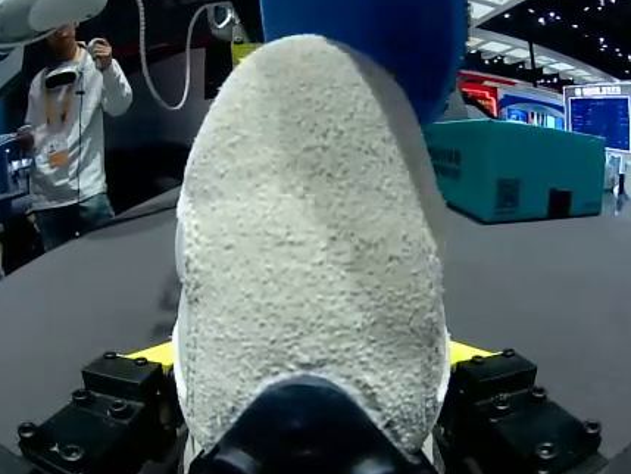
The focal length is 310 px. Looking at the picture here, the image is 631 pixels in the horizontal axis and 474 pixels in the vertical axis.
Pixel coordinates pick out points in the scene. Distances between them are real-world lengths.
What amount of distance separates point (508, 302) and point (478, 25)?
24.349 ft

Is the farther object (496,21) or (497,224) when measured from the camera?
(496,21)

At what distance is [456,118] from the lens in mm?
758

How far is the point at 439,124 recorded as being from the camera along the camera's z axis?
0.489 meters

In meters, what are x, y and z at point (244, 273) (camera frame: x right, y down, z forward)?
(-0.014, 0.007, 0.060)

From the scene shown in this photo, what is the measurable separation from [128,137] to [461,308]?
113.99 inches

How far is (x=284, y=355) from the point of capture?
5.7 centimetres

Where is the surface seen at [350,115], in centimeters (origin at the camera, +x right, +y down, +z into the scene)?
(0.7, -2.5, 6.1)

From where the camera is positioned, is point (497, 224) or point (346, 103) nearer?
point (346, 103)

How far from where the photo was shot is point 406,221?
62 millimetres

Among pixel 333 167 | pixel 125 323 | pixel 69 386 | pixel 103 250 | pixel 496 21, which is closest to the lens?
pixel 333 167

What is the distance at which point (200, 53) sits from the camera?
88.98 inches

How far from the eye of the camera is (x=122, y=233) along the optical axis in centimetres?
40.9

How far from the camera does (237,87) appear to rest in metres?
0.063

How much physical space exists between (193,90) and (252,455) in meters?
2.806

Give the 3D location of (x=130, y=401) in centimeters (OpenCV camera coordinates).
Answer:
(-4.9, 4.4, 6.4)

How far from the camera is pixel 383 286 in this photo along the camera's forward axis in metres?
0.060

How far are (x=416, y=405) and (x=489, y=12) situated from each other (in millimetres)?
7417

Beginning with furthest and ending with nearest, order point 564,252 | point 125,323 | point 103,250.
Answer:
point 103,250, point 564,252, point 125,323

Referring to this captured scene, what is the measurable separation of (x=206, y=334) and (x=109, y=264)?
0.305 metres

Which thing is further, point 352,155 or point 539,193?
point 539,193

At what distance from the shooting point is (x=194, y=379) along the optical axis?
0.205 ft
